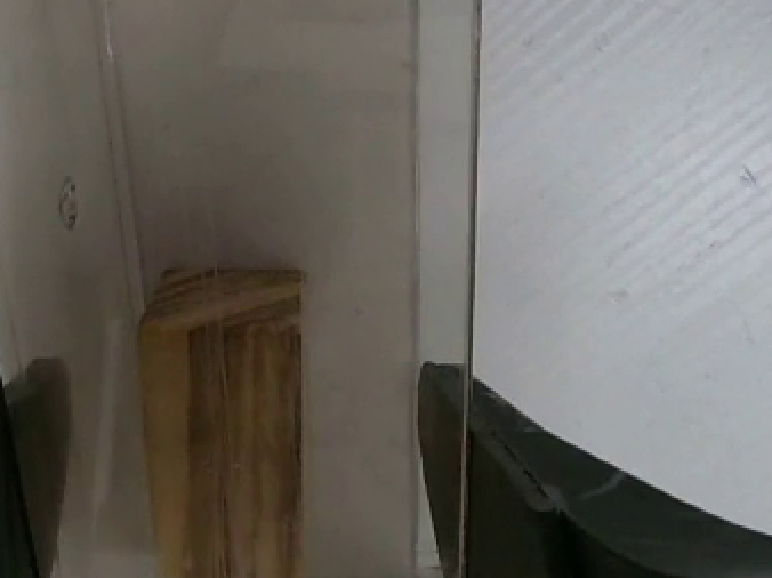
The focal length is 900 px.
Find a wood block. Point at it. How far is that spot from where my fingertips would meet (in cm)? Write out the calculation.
Where the fingertips would meet: pixel (238, 380), depth: about 14.9 cm
Wood block: pixel (218, 327), depth: about 16.3 cm
Forward = object depth - fingertip depth = 16.3 - 14.9 = 1.4 cm
Right of the fingertips: about -0.4 cm
Down from the fingertips: about -0.8 cm
Distance = sqrt(forward^2 + right^2 + down^2) = sqrt(1.4^2 + (-0.4)^2 + (-0.8)^2) = 1.7 cm
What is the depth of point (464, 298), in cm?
18.5
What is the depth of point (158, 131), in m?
0.17
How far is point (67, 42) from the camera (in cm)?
16.2
